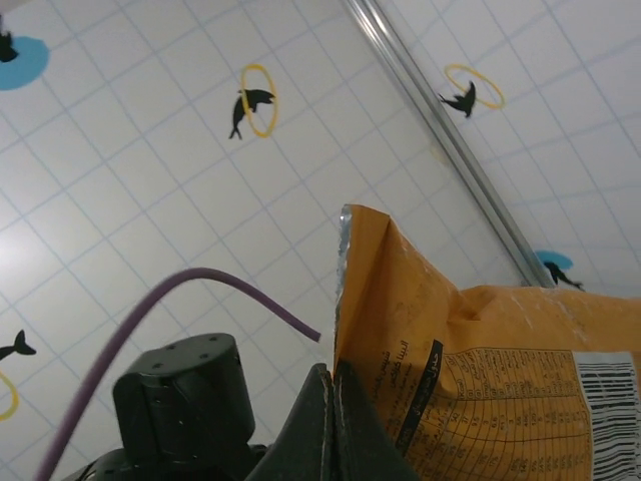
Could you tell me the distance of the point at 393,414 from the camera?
98 mm

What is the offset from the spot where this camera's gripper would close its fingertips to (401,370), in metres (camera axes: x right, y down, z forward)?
(0.018, -0.002, 0.005)

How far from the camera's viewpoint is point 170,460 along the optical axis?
0.219 meters

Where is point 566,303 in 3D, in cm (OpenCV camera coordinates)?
(8.3, 2.1, 13.3)

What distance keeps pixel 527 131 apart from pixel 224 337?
50.6cm

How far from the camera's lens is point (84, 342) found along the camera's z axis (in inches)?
22.07

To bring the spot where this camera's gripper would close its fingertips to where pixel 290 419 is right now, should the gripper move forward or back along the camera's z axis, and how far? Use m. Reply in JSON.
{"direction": "back", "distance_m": 0.028}

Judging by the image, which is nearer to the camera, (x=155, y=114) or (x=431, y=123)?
(x=155, y=114)

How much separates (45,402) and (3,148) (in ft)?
1.175

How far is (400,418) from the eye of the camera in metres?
0.098

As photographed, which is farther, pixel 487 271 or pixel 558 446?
pixel 487 271

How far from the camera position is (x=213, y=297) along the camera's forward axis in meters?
0.604

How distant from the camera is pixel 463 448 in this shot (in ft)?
0.333

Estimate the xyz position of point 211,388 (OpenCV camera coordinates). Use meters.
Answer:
(-0.062, 0.082, 0.217)

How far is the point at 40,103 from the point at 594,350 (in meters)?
0.677

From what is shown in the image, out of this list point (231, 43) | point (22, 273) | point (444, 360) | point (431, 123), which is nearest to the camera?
point (444, 360)

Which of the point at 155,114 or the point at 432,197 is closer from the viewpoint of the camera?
the point at 155,114

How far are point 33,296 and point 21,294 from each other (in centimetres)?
1.5

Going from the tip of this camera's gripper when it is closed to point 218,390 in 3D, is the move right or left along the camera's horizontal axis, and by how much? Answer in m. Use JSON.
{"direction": "left", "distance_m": 0.061}

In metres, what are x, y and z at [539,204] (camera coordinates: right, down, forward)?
(0.340, -0.057, 0.615)

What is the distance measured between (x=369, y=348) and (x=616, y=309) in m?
0.098

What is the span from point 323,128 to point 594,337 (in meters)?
0.562

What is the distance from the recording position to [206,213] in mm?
598

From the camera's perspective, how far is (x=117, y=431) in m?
0.572

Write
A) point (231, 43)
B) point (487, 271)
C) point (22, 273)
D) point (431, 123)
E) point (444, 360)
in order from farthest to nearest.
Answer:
point (487, 271)
point (431, 123)
point (231, 43)
point (22, 273)
point (444, 360)

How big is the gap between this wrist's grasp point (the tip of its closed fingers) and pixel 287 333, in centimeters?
55.2

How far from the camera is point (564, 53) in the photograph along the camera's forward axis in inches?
17.14
